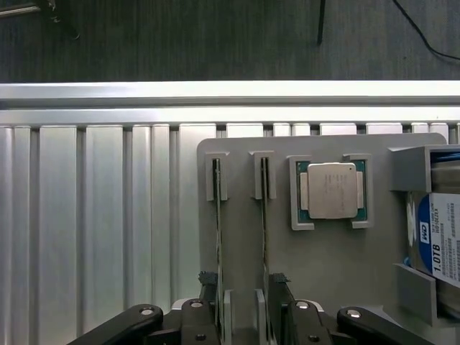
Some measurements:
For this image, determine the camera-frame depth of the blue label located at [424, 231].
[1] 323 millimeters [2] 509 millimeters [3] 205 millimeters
[3] 205 millimeters
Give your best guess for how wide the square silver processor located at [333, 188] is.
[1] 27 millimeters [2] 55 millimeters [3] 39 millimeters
[3] 39 millimeters
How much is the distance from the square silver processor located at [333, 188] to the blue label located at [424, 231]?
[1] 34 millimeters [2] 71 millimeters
[2] 71 millimeters
